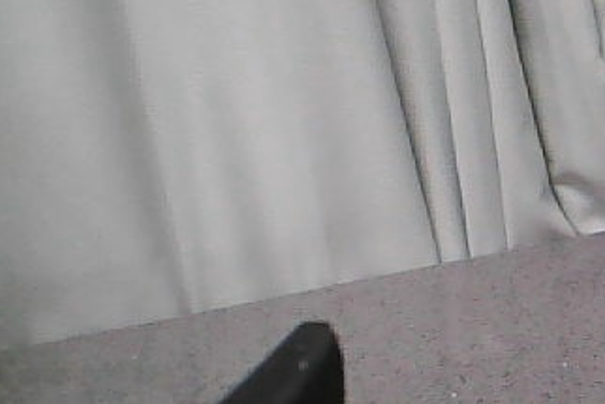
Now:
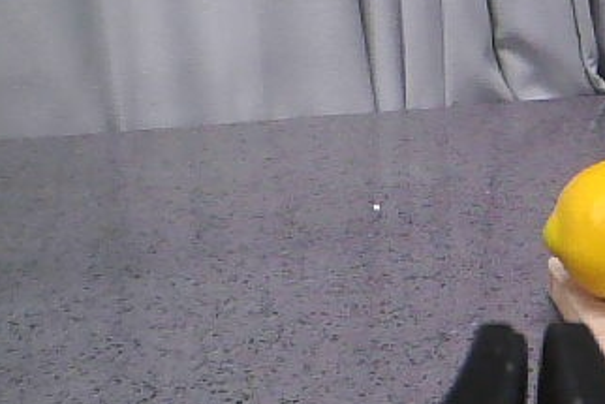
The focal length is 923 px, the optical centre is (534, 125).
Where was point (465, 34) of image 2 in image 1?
[521, 179]
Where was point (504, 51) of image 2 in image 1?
[561, 187]
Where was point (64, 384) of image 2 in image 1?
out of view
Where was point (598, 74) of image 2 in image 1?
out of view
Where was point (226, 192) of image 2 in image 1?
hidden
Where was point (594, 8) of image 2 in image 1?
out of view
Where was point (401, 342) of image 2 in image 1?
out of view
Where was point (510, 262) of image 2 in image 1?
out of view
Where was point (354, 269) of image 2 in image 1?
out of view
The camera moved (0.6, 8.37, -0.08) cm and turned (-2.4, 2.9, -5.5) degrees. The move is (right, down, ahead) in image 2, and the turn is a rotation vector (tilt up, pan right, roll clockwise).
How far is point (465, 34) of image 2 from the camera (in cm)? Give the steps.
Same point in image 1: (521, 179)
Lens distortion: small
With the camera's turn undone = (521, 179) rotated by (2.4, -2.9, 5.5) degrees = (471, 137)
Shift in y = 137 − 34 = 103 px
Pixels from centre = 137 − 125 = 12 px
Depth = (focal length × move down − pixels from centre × move ahead) / shift = (923 × 8.37 − 12 × (-0.08)) / 103 = (7725.51 − (-0.96)) / 103 = 7726.47 / 103 = 75.0 cm
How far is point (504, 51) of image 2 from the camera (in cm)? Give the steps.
Same point in image 1: (561, 187)
Lens distortion: small
With the camera's turn undone = (561, 187) rotated by (2.4, -2.9, 5.5) degrees = (510, 148)
Shift in y = 148 − 51 = 97 px
Pixels from centre = 148 − 125 = 23 px
Depth = (focal length × move down − pixels from centre × move ahead) / shift = (923 × 8.37 − 23 × (-0.08)) / 97 = (7725.51 − (-1.84)) / 97 = 7727.35 / 97 = 79.7 cm
